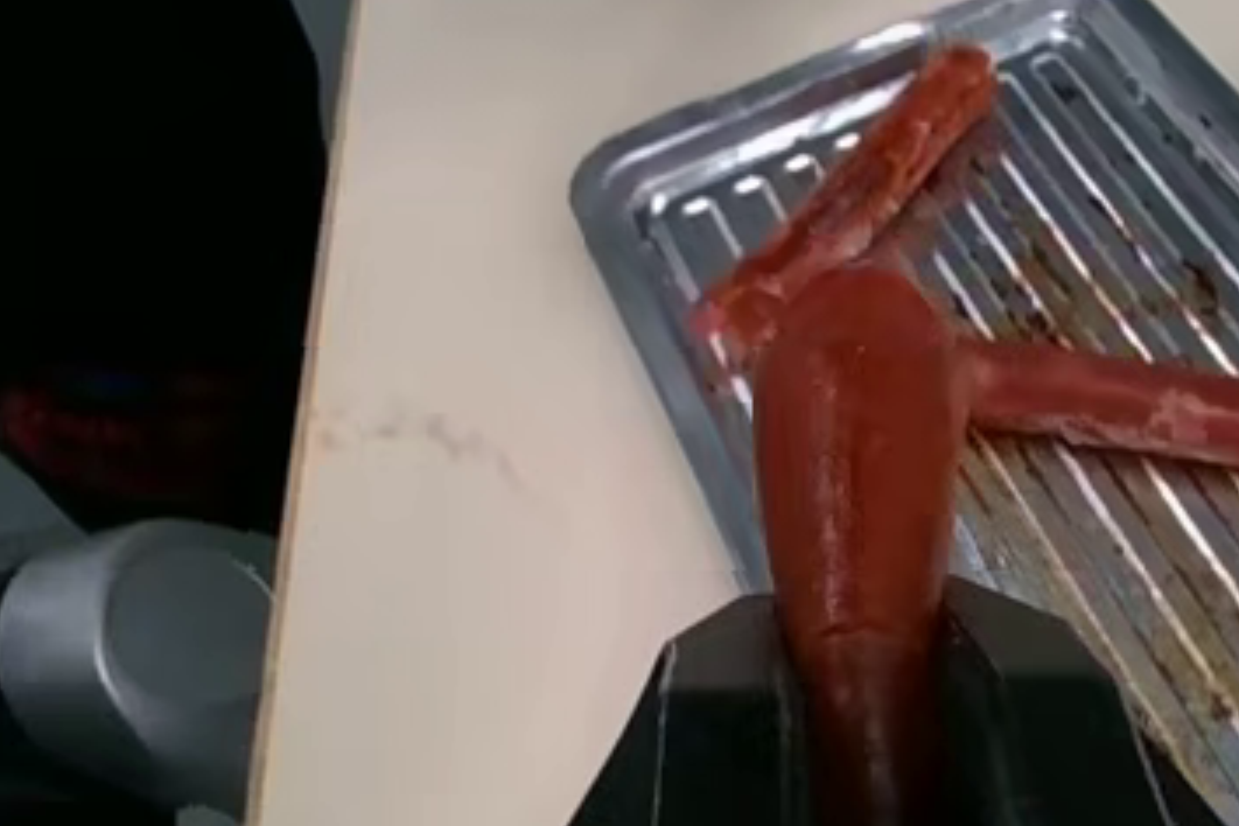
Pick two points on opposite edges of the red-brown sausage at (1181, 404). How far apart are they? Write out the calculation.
True size: about 1.6 cm
Opposite edges: (1173, 458), (1188, 368)
Size in pixels = sqrt((1188 - 1173)^2 + (458 - 368)^2) = 91 px
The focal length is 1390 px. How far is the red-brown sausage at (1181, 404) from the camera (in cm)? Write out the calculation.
Distance = focal length * true size / size in pixels = 1390 * 1.6 / 91 = 24.4 cm
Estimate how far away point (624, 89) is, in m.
0.330
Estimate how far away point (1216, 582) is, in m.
0.245
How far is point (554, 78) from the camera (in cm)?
33.6
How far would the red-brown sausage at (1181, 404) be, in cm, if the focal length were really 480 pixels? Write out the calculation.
Distance = focal length * true size / size in pixels = 480 * 1.6 / 91 = 8.4 cm
